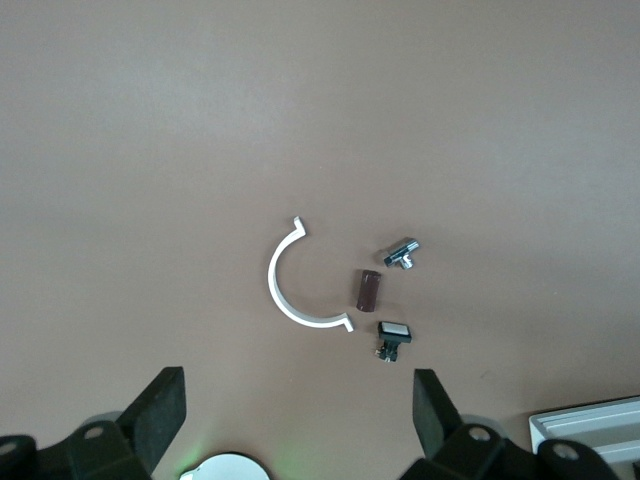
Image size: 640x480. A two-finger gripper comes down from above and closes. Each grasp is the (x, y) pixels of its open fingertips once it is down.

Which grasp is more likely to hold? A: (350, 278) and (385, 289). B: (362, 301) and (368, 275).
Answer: A

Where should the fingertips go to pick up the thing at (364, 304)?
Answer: [[352, 286], [381, 291]]

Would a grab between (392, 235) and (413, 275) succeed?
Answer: Yes

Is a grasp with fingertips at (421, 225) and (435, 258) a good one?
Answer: No

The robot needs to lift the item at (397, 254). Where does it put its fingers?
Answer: [[394, 240], [410, 271]]

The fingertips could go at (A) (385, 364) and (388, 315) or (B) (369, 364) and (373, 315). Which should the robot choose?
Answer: A

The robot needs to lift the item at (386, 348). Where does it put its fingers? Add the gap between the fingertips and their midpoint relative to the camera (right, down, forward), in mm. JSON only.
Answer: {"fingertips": [[379, 360], [395, 318]], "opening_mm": 79, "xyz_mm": [105, 156, 632]}

